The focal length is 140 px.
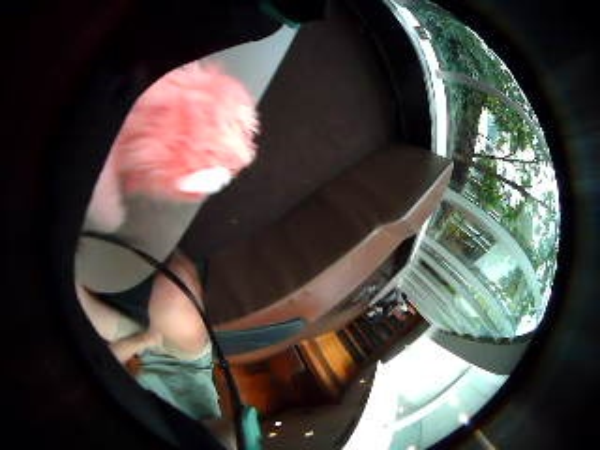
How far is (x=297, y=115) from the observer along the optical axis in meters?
0.487

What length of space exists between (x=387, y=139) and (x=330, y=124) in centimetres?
41.0

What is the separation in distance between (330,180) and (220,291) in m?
0.732

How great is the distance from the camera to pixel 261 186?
57.9cm

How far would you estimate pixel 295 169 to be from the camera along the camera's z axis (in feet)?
1.975

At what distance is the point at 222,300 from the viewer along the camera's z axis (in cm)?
47.9

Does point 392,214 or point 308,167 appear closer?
point 392,214

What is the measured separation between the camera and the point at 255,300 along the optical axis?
0.443 m

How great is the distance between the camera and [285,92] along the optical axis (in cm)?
42.8

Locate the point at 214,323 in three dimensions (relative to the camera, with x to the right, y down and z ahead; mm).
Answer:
(-349, 416, 401)

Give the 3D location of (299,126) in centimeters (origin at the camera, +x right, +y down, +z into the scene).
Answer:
(-2.2, -36.7, 51.2)

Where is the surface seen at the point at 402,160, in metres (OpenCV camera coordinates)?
(0.446, -0.259, 0.537)

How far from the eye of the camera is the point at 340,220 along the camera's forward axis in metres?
0.512

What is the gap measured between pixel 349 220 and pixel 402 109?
0.779 meters

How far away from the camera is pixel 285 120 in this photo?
1.591 feet

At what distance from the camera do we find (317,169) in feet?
2.105

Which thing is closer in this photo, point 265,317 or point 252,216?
point 265,317

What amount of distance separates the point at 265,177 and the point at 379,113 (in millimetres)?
704

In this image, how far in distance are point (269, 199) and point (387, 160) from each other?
0.586 m

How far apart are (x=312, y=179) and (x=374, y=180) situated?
0.911 feet

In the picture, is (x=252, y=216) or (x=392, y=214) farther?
(x=252, y=216)
